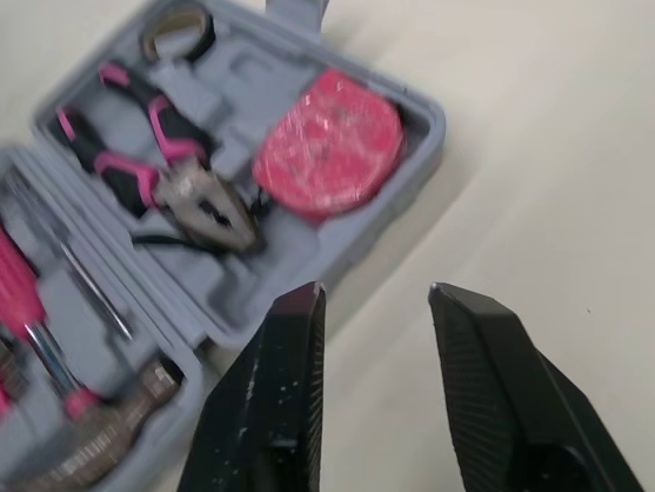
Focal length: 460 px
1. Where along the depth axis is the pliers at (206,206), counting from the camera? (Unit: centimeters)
Approximately 18.2 cm.
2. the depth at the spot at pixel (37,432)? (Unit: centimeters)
Approximately 17.3 cm.
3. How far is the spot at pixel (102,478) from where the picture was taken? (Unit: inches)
I'd say 6.2 in.
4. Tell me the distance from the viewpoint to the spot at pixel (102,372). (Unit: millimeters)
171 mm or so.
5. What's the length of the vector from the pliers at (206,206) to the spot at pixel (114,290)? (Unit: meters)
roughly 0.049 m
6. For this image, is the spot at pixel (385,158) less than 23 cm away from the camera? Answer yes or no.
Yes.
